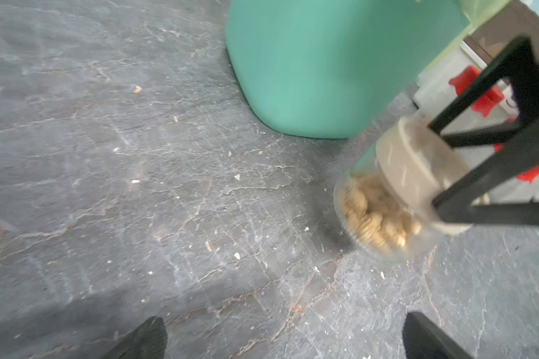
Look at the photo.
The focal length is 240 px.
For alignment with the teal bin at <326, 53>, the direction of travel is right.
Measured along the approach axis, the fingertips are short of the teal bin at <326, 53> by 15.6 cm.
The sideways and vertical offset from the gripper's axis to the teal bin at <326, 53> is 3.6 cm right and 9.9 cm up.
